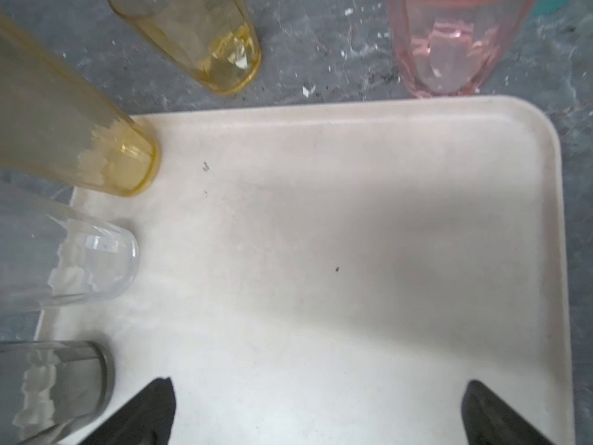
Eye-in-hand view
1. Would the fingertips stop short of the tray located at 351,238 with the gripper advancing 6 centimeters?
yes
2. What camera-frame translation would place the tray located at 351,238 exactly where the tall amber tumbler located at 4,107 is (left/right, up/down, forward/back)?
left: 19.5 centimeters; up: 7.0 centimeters; back: 4.6 centimeters
